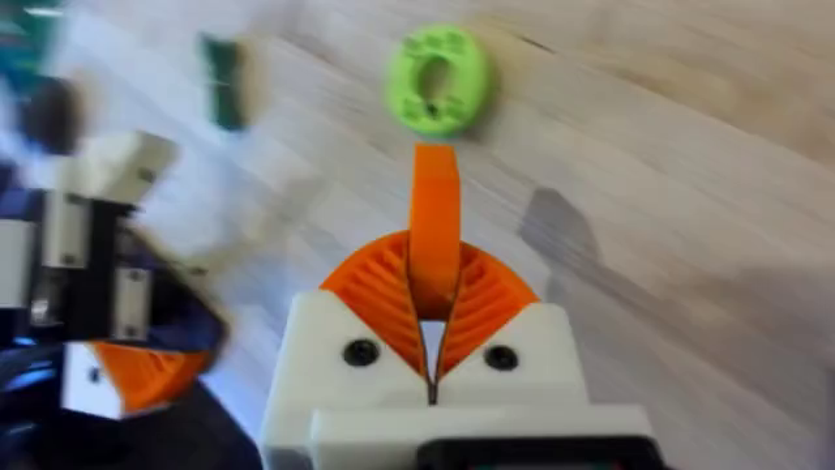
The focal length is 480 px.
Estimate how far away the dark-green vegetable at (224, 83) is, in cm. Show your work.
Real size ≈ 9.2 cm
Edges: (219, 41), (231, 128)
Size in the image = √((231 − 219)² + (128 − 41)²) = 88 px
Distance = focal length × real size / size in the image = 480 × 9.2 / 88 = 50.2 cm
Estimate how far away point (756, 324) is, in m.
0.292
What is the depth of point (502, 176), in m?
0.374
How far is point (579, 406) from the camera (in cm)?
12.3
